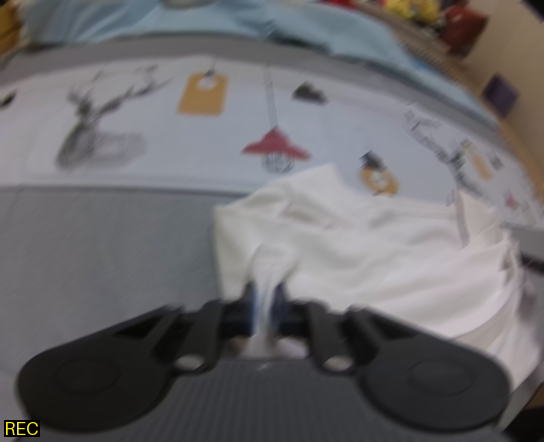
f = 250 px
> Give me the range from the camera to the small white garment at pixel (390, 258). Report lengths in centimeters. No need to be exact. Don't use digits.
twenty-one centimetres
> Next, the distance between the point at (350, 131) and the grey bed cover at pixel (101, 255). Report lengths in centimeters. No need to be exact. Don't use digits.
thirty-five centimetres
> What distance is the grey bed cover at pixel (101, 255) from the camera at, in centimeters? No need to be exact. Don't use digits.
eighteen centimetres
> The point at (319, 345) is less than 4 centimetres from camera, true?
no
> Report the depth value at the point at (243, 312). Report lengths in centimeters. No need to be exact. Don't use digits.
ten centimetres
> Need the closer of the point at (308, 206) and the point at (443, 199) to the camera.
the point at (308, 206)
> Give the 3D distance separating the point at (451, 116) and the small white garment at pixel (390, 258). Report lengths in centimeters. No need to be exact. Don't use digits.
sixty-three centimetres
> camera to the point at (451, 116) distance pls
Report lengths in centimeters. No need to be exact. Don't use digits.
fifty-three centimetres
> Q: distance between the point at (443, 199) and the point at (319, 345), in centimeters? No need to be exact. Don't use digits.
thirty-seven centimetres
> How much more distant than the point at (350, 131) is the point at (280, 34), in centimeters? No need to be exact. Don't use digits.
thirteen centimetres
